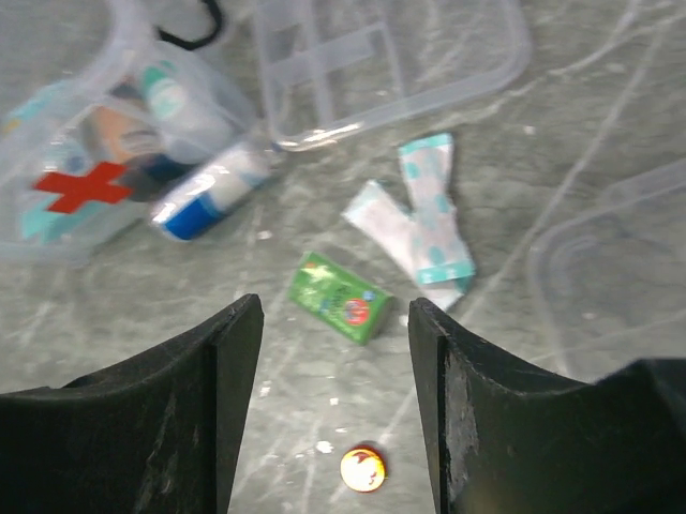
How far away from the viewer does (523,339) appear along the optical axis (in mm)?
231

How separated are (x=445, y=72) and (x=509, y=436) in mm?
249

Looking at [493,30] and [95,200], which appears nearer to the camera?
[493,30]

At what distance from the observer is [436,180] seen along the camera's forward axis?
0.802ft

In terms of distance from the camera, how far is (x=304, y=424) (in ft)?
0.875

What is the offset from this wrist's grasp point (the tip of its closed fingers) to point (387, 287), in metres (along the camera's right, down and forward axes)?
(0.025, 0.004, 0.109)

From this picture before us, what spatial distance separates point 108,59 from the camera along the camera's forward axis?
185mm

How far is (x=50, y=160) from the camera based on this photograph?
0.229 meters

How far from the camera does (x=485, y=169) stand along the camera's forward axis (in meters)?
0.246

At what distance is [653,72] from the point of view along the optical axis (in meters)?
0.223

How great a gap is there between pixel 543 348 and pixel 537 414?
0.202 meters

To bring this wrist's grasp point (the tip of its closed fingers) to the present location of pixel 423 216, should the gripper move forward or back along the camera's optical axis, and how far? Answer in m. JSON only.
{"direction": "forward", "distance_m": 0.094}

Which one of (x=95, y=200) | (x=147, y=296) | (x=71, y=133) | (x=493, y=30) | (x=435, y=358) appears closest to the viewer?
(x=435, y=358)

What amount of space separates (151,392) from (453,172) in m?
0.217

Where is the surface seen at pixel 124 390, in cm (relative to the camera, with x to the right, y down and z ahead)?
(-3.7, 2.2, 6.8)

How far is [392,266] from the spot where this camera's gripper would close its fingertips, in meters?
0.113

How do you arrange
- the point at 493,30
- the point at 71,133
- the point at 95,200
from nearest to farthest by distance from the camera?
the point at 71,133
the point at 493,30
the point at 95,200

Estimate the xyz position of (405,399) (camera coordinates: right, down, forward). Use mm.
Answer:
(32, 86, 248)

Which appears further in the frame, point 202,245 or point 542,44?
point 202,245

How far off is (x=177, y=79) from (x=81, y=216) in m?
0.128

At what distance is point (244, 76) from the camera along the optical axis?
30.7 cm

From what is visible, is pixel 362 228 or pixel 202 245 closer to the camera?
pixel 362 228

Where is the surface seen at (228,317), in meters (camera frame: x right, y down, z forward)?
(-0.035, 0.018, 0.121)

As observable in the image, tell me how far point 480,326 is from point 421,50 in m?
0.174

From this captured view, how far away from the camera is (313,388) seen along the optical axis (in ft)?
0.876

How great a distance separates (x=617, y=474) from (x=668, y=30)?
0.273 meters

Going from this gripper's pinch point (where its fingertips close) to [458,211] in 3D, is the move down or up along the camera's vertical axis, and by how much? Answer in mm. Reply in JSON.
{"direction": "up", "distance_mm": 42}
